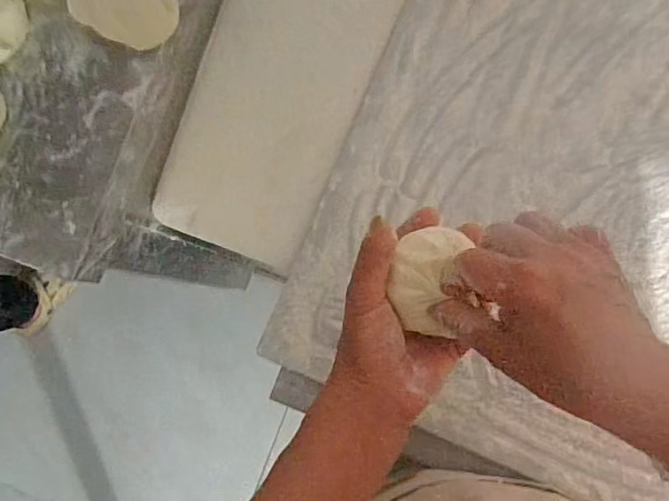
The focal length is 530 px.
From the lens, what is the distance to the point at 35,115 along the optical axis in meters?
0.430

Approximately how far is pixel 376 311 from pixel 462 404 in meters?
0.205

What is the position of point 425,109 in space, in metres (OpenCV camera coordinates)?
(0.082, -0.129, 0.496)

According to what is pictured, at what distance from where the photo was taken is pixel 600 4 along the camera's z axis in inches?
19.54

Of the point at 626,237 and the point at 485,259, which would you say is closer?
the point at 485,259

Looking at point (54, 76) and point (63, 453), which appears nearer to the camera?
point (54, 76)

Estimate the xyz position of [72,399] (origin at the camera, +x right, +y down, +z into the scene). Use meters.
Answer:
(-0.679, 0.387, 1.317)

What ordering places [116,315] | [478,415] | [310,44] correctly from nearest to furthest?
[478,415], [310,44], [116,315]

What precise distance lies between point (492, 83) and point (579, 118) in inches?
3.23

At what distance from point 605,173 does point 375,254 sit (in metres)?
0.276

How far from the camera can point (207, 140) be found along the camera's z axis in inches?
20.22

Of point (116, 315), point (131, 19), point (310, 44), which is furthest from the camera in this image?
point (116, 315)

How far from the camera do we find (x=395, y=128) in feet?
1.626

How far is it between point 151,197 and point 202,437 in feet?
3.345

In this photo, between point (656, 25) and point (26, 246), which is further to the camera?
point (656, 25)

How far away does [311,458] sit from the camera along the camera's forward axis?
0.984ft

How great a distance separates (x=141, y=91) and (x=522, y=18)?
345mm

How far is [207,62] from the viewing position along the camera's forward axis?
0.515 m

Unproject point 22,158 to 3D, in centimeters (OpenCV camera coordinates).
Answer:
(-25.9, -7.6, 42.8)

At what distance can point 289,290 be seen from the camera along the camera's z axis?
1.594 feet

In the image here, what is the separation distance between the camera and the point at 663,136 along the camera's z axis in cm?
47.9

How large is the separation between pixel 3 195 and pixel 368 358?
33.4 centimetres

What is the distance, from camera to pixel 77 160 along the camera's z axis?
1.387ft
